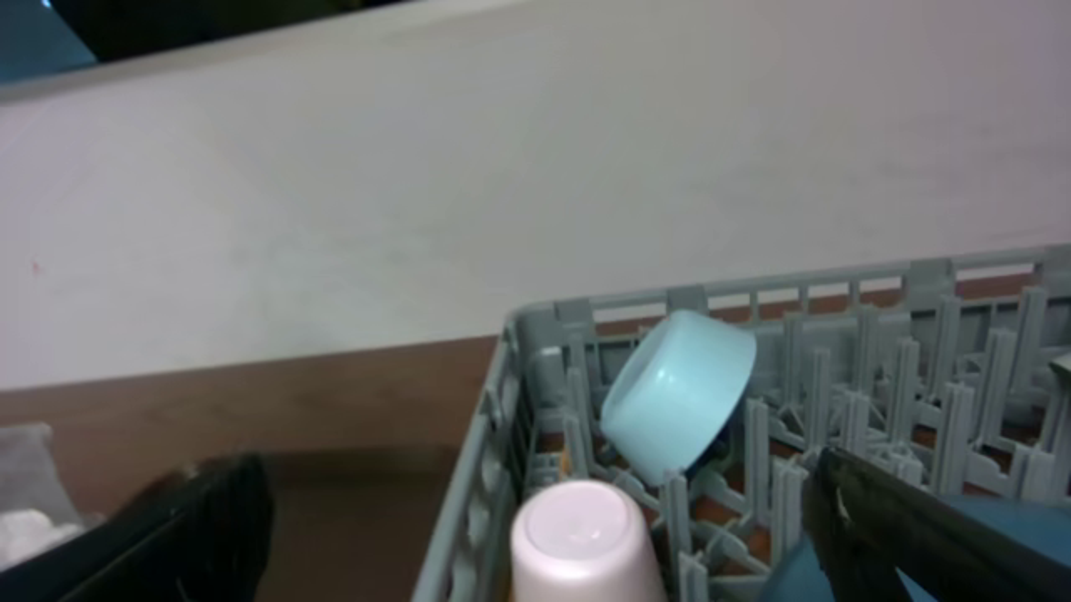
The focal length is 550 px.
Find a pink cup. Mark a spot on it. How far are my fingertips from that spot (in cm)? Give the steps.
Where the fingertips would meet: pixel (529, 497), depth ~ 9.5 cm
Pink cup: pixel (586, 561), depth ~ 20.7 cm
Ahead = object depth - fingertip depth = 20.7 - 9.5 = 11.2 cm
Right of the fingertips ~ 2.2 cm
Down from the fingertips ~ 6.6 cm
Distance = sqrt(ahead**2 + right**2 + down**2) = sqrt(11.2**2 + 2.2**2 + 6.6**2) = 13.2 cm
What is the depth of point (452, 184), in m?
0.601
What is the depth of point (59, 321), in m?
0.710
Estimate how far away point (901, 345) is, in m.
0.344
